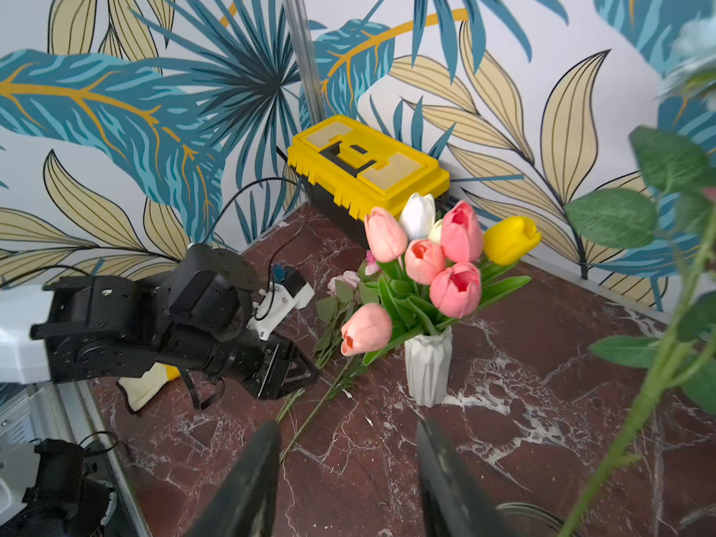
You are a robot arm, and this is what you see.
**Question:** For the white vase to switch to the other side of the gripper, must it move right or left in the camera's view?
**Answer:** left

**Question:** If the camera image were accidentally flipped horizontally twice, which side of the gripper would the white vase be on, left or right?
**Answer:** right

**Question:** Imagine walking toward the camera from a point far beyond both objects along its line of sight. Which would you reach first, the white vase or the pink bloom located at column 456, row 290?
**Answer:** the white vase

**Question:** If depth keying removed only the more distant of the white vase and the pink bloom, would the pink bloom stay in the picture?
**Answer:** yes

